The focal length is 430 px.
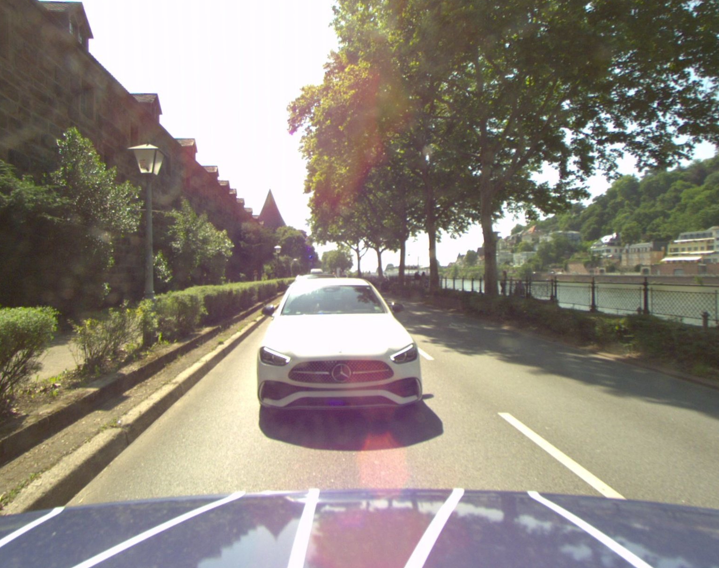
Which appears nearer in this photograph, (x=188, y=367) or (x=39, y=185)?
(x=188, y=367)

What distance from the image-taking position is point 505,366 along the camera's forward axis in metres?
8.03

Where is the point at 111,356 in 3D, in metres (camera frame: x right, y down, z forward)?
(-3.40, 0.99, 5.48)

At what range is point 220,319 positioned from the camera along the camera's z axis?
10.4 metres

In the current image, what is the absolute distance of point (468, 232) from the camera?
47204 mm

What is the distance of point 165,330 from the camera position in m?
7.77

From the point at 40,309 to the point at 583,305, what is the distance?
17.8m

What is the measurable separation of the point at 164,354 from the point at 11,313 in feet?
15.7

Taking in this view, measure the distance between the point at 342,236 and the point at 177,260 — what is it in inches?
2110

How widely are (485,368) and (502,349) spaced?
237 cm

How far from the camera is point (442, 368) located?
750cm

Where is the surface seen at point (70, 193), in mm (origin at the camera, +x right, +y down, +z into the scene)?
(-7200, -2240, 9806)

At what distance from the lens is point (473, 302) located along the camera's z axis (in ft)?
54.2

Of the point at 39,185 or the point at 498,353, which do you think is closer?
the point at 498,353

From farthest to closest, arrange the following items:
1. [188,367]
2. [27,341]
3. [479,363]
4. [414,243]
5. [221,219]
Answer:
1. [414,243]
2. [221,219]
3. [479,363]
4. [188,367]
5. [27,341]

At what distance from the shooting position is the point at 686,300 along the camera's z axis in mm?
12720

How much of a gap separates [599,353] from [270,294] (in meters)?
15.1

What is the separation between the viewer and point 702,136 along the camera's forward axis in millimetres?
16425

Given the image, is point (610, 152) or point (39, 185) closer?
point (39, 185)

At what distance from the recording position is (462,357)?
28.5ft

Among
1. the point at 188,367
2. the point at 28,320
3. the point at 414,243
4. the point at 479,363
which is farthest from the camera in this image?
the point at 414,243

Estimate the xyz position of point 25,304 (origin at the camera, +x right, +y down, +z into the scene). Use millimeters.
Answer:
(-7118, 444, 8331)

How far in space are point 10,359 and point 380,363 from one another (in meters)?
3.24
